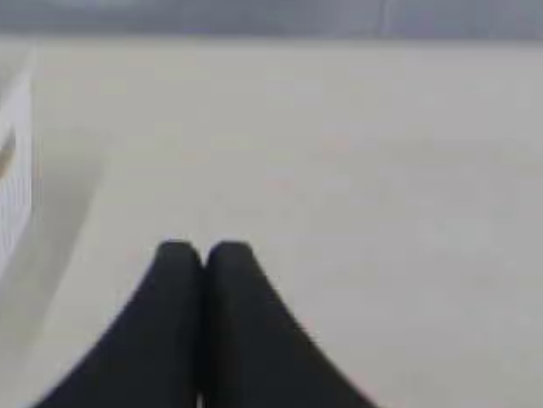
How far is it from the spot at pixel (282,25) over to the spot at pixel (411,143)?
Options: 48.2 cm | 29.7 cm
48.2 cm
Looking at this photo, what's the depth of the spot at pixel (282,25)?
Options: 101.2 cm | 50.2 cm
101.2 cm
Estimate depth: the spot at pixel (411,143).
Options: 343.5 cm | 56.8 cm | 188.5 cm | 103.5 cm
56.8 cm
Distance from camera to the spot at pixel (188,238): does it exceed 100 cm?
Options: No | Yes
No
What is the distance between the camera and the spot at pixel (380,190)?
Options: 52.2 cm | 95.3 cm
52.2 cm
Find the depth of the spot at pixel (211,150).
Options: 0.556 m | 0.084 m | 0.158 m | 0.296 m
0.556 m
